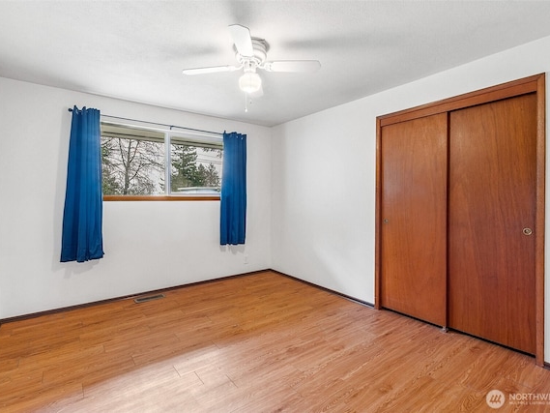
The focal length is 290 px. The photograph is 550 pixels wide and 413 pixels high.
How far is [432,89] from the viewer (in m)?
2.84

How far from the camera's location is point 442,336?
2.68 metres

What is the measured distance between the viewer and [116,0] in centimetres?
167

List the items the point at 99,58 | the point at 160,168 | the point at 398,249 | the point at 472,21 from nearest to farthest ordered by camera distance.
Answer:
1. the point at 472,21
2. the point at 99,58
3. the point at 398,249
4. the point at 160,168

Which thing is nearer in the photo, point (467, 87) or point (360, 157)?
point (467, 87)

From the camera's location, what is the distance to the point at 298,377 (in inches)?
80.1

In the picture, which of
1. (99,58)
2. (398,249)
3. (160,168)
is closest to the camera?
(99,58)

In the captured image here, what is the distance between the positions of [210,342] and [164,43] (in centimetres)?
248

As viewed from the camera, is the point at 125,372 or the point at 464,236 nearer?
the point at 125,372

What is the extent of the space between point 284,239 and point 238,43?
10.9 feet

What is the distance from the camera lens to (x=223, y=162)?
4.23m

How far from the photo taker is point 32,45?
2.17 meters

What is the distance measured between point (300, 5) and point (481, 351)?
2.95 metres

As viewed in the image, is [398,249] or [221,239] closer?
[398,249]

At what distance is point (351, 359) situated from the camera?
228 cm

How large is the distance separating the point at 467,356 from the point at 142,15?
11.3ft

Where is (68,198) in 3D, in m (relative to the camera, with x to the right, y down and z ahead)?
(-2.23, -0.08, 3.01)

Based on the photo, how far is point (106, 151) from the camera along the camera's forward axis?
3.43 metres

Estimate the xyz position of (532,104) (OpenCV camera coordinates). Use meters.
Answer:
(1.98, -0.78, 2.28)

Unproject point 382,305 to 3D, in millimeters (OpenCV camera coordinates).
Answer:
(1222, 1128, 3318)

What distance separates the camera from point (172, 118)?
151 inches

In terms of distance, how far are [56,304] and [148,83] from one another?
2.59m

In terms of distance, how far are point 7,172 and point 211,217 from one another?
231cm
